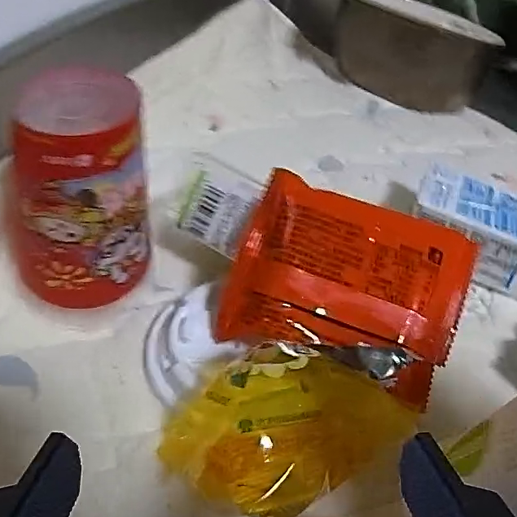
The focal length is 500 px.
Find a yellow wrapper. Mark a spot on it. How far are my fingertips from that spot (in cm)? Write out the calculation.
Where the fingertips would meet: at (240, 439), depth ≈ 13.1 cm
Yellow wrapper: at (270, 446), depth ≈ 18.5 cm
Forward = object depth - fingertip depth = 18.5 - 13.1 = 5.4 cm
Right of the fingertips ≈ 1.1 cm
Down from the fingertips ≈ 1.7 cm
Distance = √(forward² + right² + down²) = √(5.4² + 1.1² + 1.7²) = 5.8 cm
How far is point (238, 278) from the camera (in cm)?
22.6
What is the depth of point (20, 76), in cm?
24.2
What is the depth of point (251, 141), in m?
0.384
